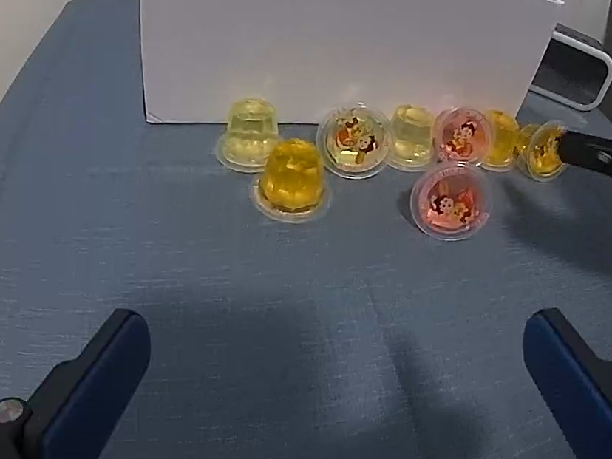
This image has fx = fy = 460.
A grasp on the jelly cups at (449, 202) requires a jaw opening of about 4 cm.
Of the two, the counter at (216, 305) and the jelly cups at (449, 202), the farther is the jelly cups.
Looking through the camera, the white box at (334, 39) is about 27 cm away.
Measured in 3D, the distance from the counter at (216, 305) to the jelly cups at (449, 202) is 14 cm.
